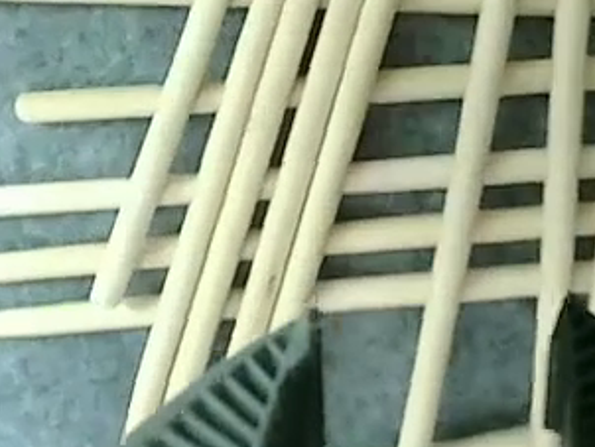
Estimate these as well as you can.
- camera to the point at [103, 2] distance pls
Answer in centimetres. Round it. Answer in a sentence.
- Looking through the camera, the point at [103, 2] is about 17 cm away.
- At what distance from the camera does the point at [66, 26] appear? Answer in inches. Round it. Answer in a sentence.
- The z-distance from the camera to the point at [66, 26] is 7 in.
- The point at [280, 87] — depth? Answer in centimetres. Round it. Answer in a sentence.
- In this image, the depth of the point at [280, 87] is roughly 16 cm.
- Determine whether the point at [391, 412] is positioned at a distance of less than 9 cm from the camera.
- No
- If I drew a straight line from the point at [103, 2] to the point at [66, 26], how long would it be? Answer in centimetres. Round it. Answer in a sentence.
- A straight line from the point at [103, 2] to the point at [66, 26] would be 1 cm long.
